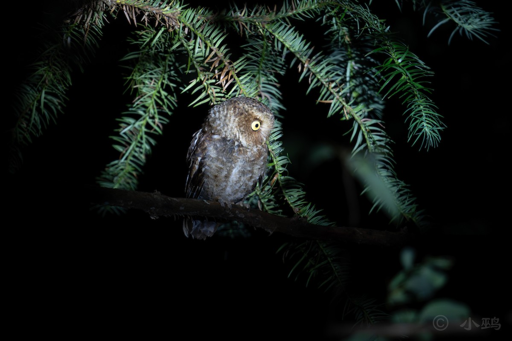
how wide the perched owl @ (227, 157) is? Use a full sentence.
=> The real-world width of the perched owl @ (227, 157) is close to 0.094 metres.
Report the longest visible dimension of the perched owl @ (227, 157). Use a full sentence.
=> Taking its longest dimension, the perched owl @ (227, 157) measures about 0.180 metres.
what is distance of the perched owl @ (227, 157) to the camera
Use a full sentence.
=> The perched owl @ (227, 157) lies at roughly 0.418 metres from the camera.
